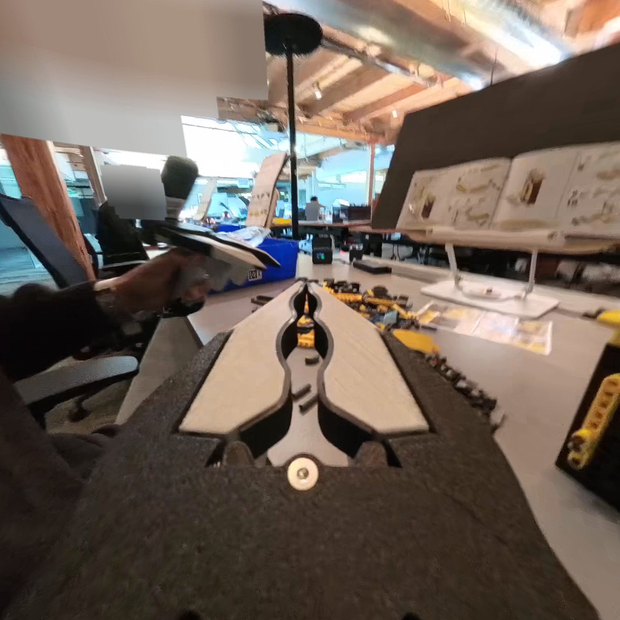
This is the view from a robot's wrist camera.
[request] what is distance of point (264, 293) to the camera
In centimetres, please. Reply in plain English.
[reply] 63.5 cm, roughly.
[request] Less than 70 cm from the camera: is that where point (583, 121) is? Reply YES or NO.
[reply] YES
[request] What's the z-distance of point (179, 333) from the camera? In centimetres, please. Reply in plain English.
[reply] Estimated at 93.5 cm.
[request] What's the depth of point (418, 396) in this frame? In centimetres, please. Reply in plain English.
[reply] It's about 7.3 cm away.
[request] How far does point (157, 498) lie from the point of view of this shot? In centimetres, please. Reply in plain English.
[reply] Approximately 4.9 cm.
